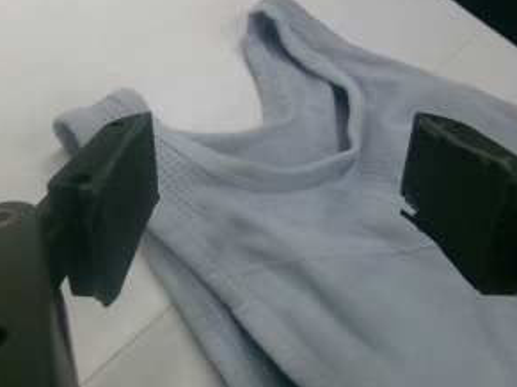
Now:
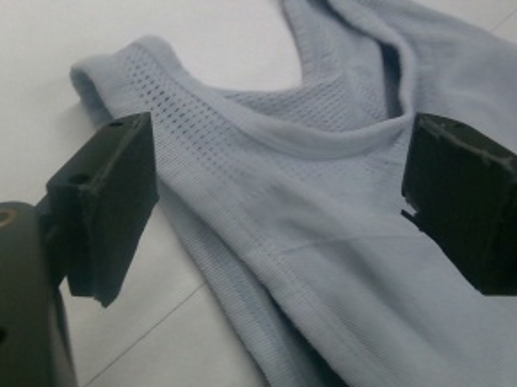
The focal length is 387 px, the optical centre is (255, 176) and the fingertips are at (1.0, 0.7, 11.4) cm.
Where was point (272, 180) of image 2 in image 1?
[231, 211]
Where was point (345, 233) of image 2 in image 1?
[296, 255]
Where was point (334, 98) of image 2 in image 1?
[289, 136]
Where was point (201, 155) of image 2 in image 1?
[169, 192]
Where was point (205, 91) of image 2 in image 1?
[172, 135]
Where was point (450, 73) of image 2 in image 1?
[392, 110]
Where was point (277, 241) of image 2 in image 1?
[236, 265]
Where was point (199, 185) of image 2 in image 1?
[167, 218]
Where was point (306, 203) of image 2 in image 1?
[261, 230]
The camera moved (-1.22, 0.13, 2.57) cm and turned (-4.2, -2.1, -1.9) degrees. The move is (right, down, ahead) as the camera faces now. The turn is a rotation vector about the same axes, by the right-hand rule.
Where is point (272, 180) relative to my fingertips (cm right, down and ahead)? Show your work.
Same point in image 1: (231, 211)
Lens distortion: small
With the camera's turn undone = (231, 211) rotated by (4.2, 2.1, 1.9) degrees = (245, 182)
Shift in x = 245 - 272 = -27 px
Pixels from centre = 245 - 255 = -10 px
Depth = (focal length * move right - pixels from centre * move ahead) / shift = (387 * (-1.22) - (-10) * 2.57) / (-27) = (-472.14 - (-25.7)) / (-27) = -446.44 / (-27) = 16.5 cm
Right of the camera = (x - centre x) * depth / focal length = (272 - 255) * 16.5 / 387 = 0.7 cm
Down from the camera = (y - centre y) * depth / focal length = (180 - 176) * 16.5 / 387 = 0.2 cm
From the fingertips = (right, down, depth) - fingertips = (0.7, 0.2, 16.5) - (1.0, 0.7, 11.4) = (-0.3, -0.5, 5.1) cm
Would closing now pinch that exact spot? no
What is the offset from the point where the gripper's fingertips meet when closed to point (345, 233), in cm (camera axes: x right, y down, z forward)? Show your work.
Same point in image 1: (296, 255)
Lens distortion: small
With the camera's turn undone = (296, 255) rotated by (4.2, 2.1, 1.9) degrees = (308, 228)
Shift in x = 308 - 345 = -37 px
Pixels from centre = 308 - 255 = 53 px
Depth = (focal length * move right - pixels from centre * move ahead) / shift = (387 * (-1.22) - 53 * 2.57) / (-37) = (-472.14 - 136.21) / (-37) = -608.35 / (-37) = 16.4 cm
Right of the camera = (x - centre x) * depth / focal length = (345 - 255) * 16.4 / 387 = 3.8 cm
Down from the camera = (y - centre y) * depth / focal length = (233 - 176) * 16.4 / 387 = 2.4 cm
From the fingertips = (right, down, depth) - fingertips = (3.8, 2.4, 16.4) - (1.0, 0.7, 11.4) = (2.8, 1.7, 5.0) cm
Would closing now pinch that exact spot? no
